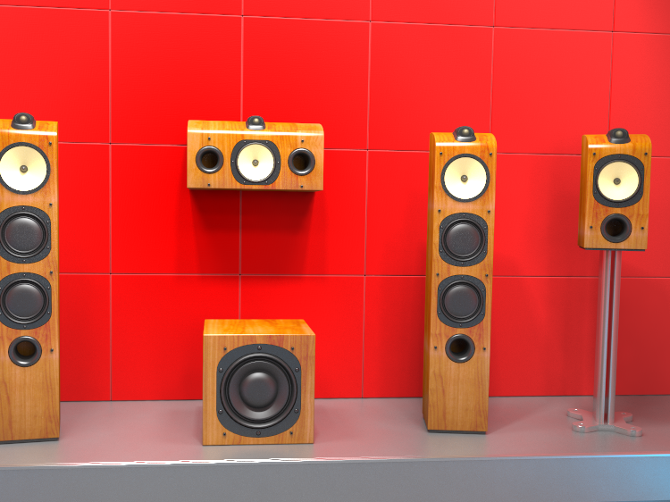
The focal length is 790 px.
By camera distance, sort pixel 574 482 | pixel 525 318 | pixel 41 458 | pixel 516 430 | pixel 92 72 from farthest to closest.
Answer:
pixel 525 318
pixel 92 72
pixel 516 430
pixel 574 482
pixel 41 458

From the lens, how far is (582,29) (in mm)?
3262

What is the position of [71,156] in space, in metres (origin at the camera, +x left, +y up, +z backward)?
(1.00, 0.36, -2.99)

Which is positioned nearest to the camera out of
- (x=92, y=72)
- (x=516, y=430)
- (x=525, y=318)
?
(x=516, y=430)

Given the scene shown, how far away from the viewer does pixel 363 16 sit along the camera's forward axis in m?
3.13

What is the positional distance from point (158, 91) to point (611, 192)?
1.69 meters

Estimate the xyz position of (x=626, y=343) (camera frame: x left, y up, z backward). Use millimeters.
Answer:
(-1223, -389, -3364)

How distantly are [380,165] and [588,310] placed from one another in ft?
3.49

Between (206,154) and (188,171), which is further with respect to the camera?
(206,154)

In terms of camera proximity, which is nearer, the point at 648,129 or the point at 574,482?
the point at 574,482

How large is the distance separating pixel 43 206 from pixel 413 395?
1630 millimetres

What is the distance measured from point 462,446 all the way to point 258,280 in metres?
1.04

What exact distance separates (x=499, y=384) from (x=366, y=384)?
0.56m

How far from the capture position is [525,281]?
10.8ft

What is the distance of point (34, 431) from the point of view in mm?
2492

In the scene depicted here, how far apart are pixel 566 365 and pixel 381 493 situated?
1.25 meters

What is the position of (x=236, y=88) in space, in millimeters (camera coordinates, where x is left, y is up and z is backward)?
(382, 627, -3067)

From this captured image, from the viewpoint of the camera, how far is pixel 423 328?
3229 mm

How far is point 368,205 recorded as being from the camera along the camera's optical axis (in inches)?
125

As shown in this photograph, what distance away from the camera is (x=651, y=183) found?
3.34 m

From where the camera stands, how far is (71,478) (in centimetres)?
228

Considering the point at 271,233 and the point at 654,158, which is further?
the point at 654,158

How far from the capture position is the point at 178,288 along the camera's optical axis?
121 inches
